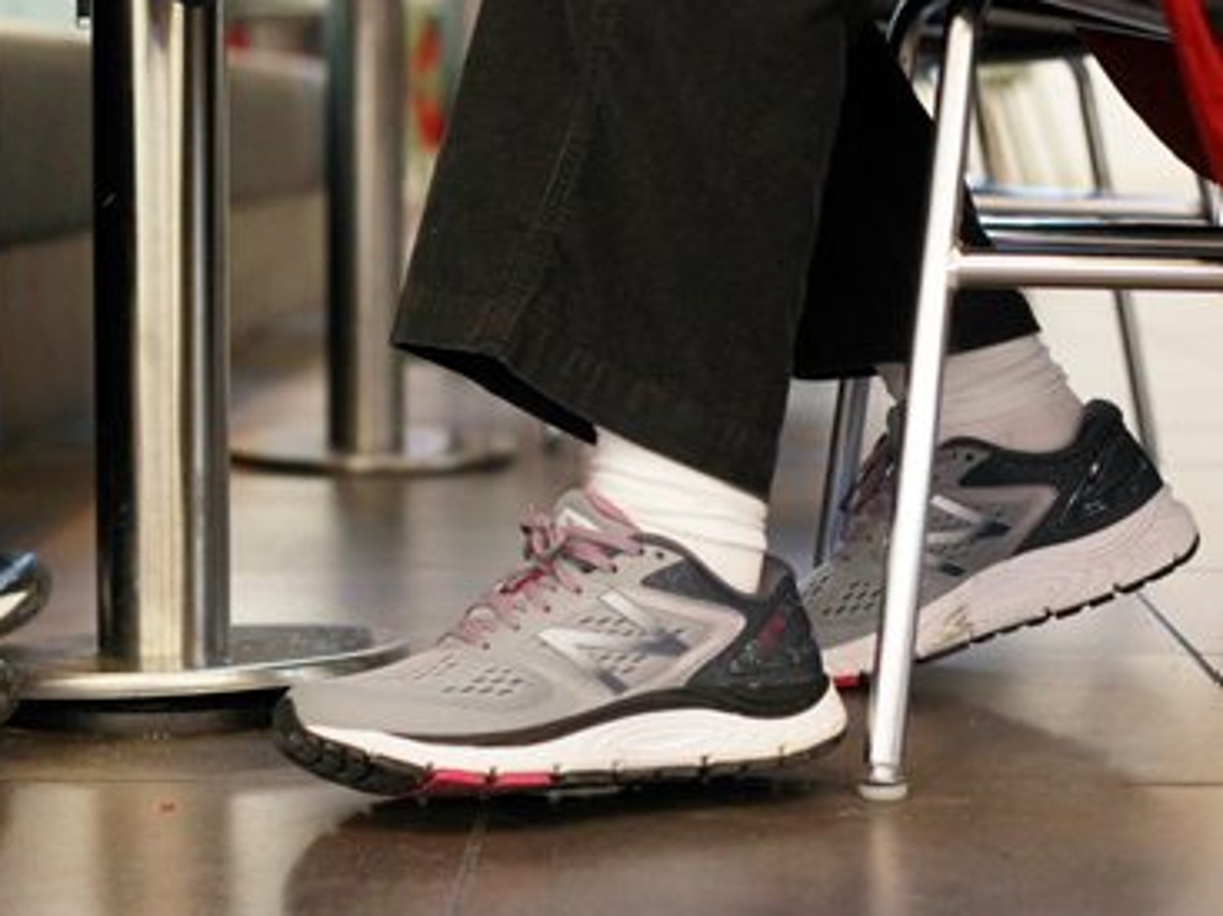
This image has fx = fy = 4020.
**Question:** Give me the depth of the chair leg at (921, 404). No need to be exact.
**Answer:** 1.9 m

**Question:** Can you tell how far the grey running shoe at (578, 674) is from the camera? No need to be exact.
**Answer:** 1.9 m

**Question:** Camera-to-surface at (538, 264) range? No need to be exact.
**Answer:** 1.8 m

